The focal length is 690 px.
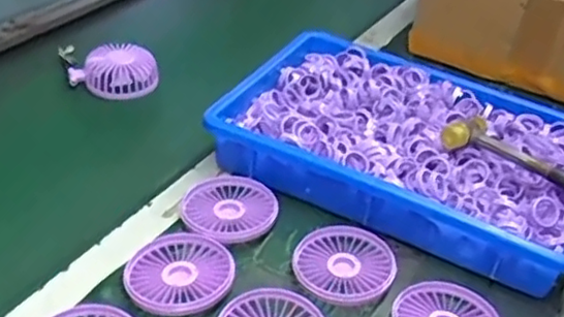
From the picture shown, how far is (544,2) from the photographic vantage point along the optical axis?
83.0cm

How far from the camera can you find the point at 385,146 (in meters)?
0.66

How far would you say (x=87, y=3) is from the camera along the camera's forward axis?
3.238 feet

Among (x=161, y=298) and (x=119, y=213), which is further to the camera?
(x=119, y=213)

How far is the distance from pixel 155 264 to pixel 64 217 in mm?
429

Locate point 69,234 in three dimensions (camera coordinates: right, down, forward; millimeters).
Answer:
(-292, 105, 960)

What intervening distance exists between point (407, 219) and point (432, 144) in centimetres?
8.2

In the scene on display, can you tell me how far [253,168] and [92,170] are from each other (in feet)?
1.26

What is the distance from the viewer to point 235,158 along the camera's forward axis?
67.7cm

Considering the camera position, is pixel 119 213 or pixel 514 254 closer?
pixel 514 254

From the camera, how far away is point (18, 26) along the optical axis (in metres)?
0.90

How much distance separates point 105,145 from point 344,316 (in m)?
0.53

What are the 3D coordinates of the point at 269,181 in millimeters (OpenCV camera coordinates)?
(-13, 22, 673)

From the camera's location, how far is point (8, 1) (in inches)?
46.64

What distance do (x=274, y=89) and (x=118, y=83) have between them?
0.648 feet

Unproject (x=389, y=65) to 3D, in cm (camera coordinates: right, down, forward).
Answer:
(12.3, -10.6, 77.5)

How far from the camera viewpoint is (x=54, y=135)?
94.8 cm

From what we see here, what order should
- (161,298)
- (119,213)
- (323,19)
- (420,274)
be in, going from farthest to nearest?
(323,19)
(119,213)
(420,274)
(161,298)

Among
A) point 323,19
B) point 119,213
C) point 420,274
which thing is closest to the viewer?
point 420,274

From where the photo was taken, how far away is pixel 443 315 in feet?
1.83

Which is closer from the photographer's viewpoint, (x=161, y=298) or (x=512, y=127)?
(x=161, y=298)

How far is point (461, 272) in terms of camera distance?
612 mm

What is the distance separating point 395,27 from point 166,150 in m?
0.40
